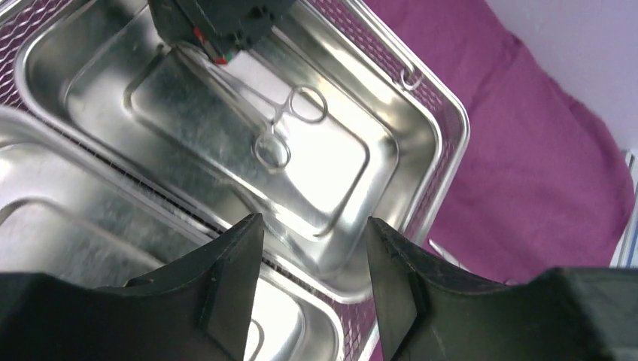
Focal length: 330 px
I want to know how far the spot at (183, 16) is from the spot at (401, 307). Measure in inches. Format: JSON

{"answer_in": 5.6}

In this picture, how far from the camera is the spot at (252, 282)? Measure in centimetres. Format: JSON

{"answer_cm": 12.5}

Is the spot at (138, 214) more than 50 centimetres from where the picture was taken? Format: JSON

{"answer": false}

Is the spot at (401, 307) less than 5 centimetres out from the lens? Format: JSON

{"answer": false}

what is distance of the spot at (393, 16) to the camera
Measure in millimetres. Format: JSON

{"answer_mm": 320}

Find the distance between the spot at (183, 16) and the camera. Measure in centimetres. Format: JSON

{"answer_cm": 13.9}

